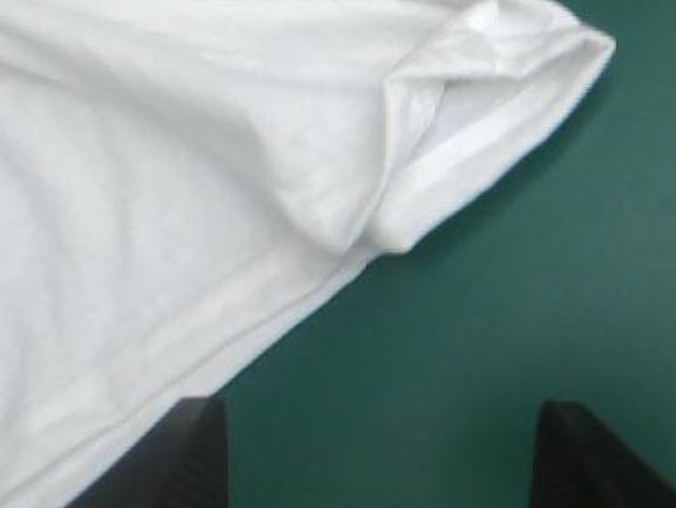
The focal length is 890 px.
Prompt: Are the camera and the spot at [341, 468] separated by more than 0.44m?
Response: no

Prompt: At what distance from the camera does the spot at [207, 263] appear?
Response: Close to 0.269m.

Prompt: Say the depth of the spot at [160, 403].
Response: It's about 0.266m away.

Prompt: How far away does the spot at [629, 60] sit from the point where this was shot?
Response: Roughly 0.243m.

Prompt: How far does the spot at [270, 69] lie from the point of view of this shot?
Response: It's about 0.252m away.

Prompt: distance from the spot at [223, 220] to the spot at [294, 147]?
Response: approx 0.042m

